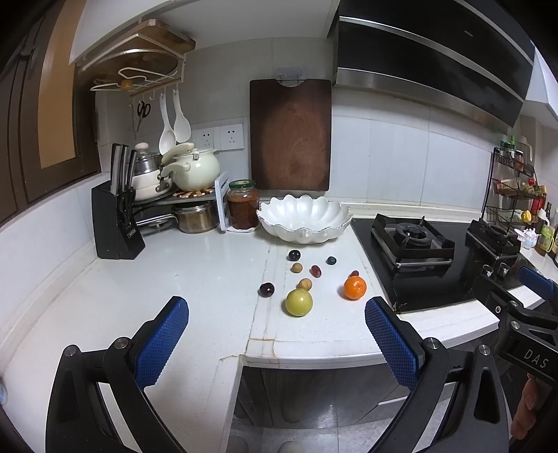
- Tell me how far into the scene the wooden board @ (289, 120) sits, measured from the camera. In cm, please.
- 61.5 centimetres.
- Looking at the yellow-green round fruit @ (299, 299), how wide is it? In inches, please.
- 1.8 inches.
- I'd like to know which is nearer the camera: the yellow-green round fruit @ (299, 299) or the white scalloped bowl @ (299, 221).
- The yellow-green round fruit.
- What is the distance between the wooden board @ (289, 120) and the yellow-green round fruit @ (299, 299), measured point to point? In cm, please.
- 54.8 centimetres.
